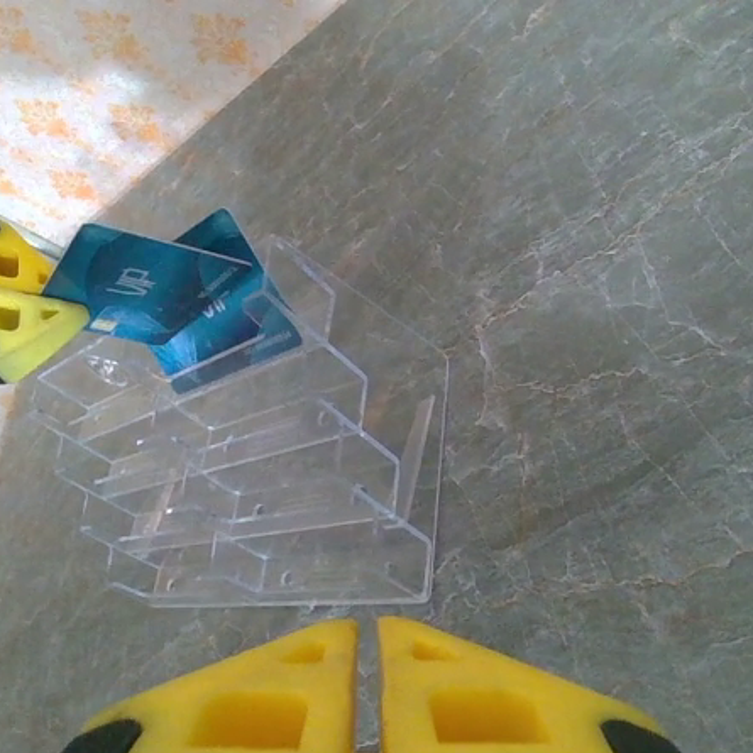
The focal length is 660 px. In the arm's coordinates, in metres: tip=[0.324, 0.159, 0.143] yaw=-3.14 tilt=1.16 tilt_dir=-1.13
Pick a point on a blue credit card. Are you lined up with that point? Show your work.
Blue credit card: at (132, 280)
Where the gripper would land if lowered straight down: (709, 709)
Gap right in the picture ≈ -0.107 m
Gap up in the picture ≈ 0.130 m
Picture right, in the arm's axes = (cos(yaw), sin(yaw)) = (cos(-3.14), sin(-3.14)) = (-1.000, -0.002)
Picture up, in the arm's axes = (-sin(yaw), cos(yaw)) = (0.002, -1.000)
Move = gap right · picture right + gap up · picture up = -0.107 · (-1.000, -0.002) + 0.130 · (0.002, -1.000) = (0.107, -0.130) m
New position = tip + move = (0.324, 0.159) + (0.107, -0.130) = (0.431, 0.029) m
Length of the move = √(0.107² + (-0.130)²) = 0.168 m
Lined up (within 0.02 m)? 0.168 ≥ 0.02, so no
